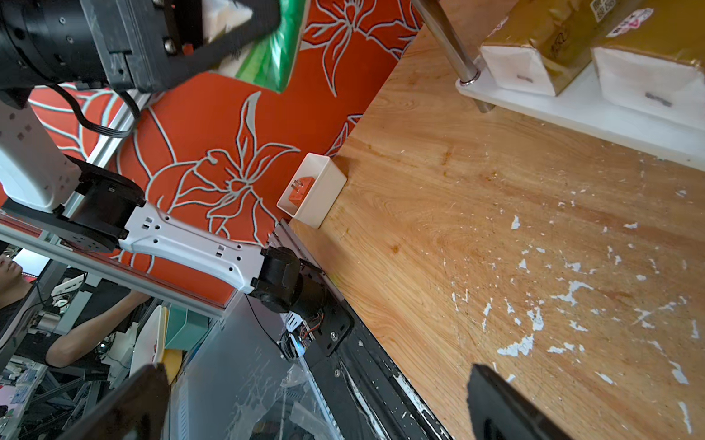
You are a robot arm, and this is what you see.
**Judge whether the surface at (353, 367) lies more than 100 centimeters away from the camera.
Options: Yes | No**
No

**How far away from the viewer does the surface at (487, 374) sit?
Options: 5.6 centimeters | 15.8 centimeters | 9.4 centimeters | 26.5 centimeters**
9.4 centimeters

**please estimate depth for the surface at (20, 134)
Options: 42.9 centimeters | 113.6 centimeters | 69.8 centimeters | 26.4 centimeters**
26.4 centimeters

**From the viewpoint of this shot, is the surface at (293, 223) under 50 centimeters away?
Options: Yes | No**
No

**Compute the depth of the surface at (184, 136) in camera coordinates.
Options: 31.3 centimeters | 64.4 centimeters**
64.4 centimeters

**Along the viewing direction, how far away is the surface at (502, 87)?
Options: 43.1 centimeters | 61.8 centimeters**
43.1 centimeters

